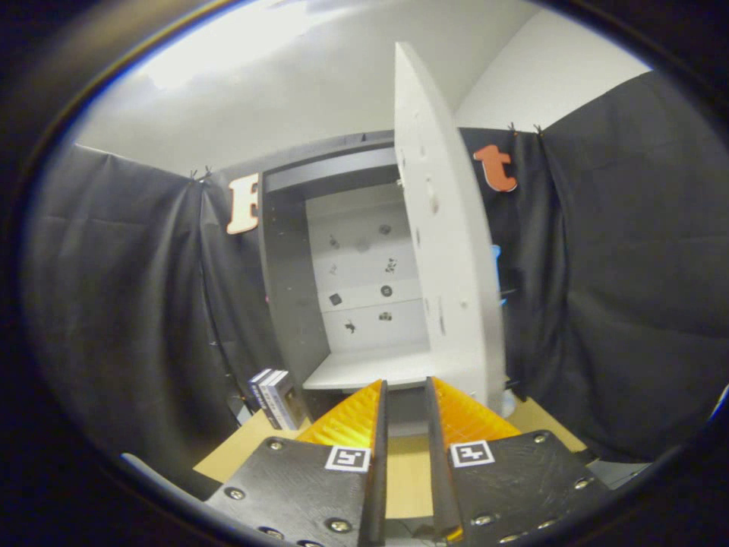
Q1. What's the camera depth reading for the spot at pixel column 509, row 333?
A1. Roughly 97.0 centimetres.

Q2. Compare the spot at pixel column 288, row 226 with the spot at pixel column 266, row 197: which one is closer to the camera?
A2. The spot at pixel column 266, row 197.

Q3. Check: the spot at pixel column 515, row 419 nearer than 35 centimetres to camera?
A3. No.

Q4. Where along the depth axis is the spot at pixel column 583, row 210, counting from the camera?
A4. Roughly 69.0 centimetres.

